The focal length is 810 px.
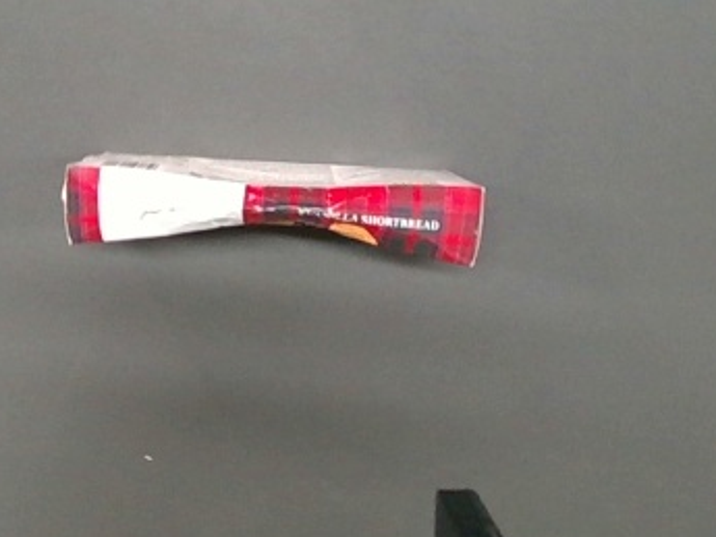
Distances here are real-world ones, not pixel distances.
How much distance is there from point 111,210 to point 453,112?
22.3 cm

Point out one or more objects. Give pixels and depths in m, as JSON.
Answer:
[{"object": "red cookie box", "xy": [279, 210], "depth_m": 0.399}]

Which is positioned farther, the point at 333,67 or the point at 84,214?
the point at 333,67

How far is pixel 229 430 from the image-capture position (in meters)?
0.543

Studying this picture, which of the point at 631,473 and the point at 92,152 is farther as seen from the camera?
the point at 631,473

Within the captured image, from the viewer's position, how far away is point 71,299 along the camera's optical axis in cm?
51.1

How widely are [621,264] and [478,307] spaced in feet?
0.309

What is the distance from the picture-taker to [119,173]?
0.394 metres

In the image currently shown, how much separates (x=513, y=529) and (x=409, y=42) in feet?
1.108

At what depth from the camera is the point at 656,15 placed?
0.502 metres

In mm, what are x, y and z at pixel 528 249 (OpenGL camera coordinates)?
(106, 12, -531)

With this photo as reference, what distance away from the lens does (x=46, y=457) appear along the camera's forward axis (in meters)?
0.537

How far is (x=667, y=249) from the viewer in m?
0.539

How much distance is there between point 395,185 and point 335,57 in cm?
12.4

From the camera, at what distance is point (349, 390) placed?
54.4 centimetres

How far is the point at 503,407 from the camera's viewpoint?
0.556 m

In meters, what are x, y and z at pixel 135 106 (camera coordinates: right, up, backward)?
(-0.138, 0.101, -0.485)

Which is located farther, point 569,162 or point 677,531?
point 677,531
